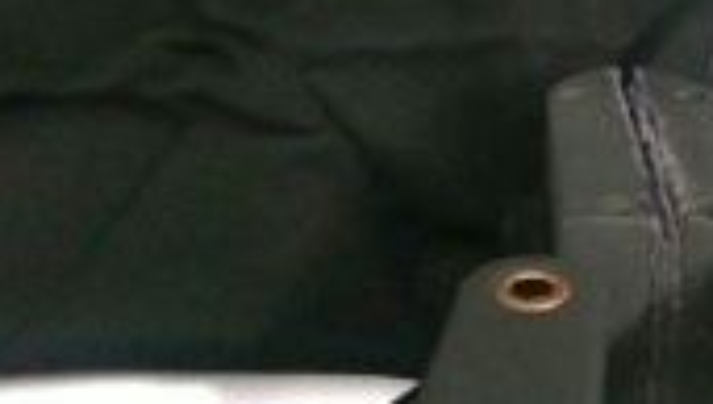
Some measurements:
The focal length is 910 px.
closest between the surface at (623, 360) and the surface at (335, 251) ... The surface at (623, 360)
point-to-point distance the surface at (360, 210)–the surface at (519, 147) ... 2.5 cm
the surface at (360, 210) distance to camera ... 12.3 cm
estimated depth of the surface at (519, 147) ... 13.0 cm
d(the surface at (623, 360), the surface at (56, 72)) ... 8.1 cm
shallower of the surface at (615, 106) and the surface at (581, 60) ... The surface at (615, 106)
